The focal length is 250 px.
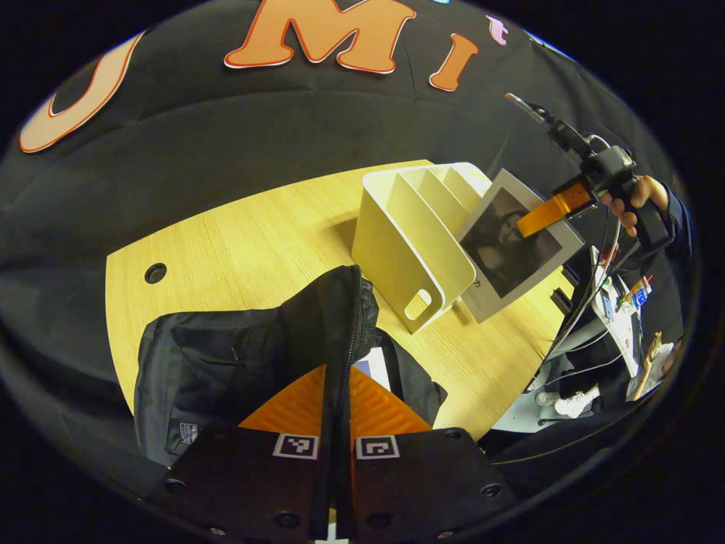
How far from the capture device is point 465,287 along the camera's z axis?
1.215 ft

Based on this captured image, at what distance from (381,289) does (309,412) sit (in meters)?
0.36

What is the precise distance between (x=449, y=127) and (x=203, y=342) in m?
0.94

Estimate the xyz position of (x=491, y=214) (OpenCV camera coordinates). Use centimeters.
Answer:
(19.4, -9.6, 31.7)

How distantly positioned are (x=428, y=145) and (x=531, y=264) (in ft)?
2.13

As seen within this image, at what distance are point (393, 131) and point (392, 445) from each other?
0.76 m

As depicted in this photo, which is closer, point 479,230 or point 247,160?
point 479,230

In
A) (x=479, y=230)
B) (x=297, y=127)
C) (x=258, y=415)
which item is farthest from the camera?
(x=297, y=127)

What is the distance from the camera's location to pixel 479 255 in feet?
1.16

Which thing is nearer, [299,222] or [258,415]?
[258,415]

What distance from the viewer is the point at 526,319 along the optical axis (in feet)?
1.56

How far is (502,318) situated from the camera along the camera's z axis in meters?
0.47

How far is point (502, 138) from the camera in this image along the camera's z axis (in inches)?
33.46

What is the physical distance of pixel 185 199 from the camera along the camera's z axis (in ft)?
1.36

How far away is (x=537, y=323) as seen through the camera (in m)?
0.48

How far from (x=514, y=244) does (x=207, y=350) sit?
0.47 metres

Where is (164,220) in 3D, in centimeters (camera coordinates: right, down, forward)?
(-46.0, -14.6, 41.6)

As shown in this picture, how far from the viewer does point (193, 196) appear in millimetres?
424

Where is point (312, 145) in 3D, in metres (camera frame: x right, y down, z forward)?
(-0.112, -0.351, 0.506)

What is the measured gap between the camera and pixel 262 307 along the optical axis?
0.38 m

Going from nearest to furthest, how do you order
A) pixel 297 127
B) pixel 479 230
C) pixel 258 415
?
pixel 258 415 < pixel 479 230 < pixel 297 127

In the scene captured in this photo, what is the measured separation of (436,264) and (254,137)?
1.504ft
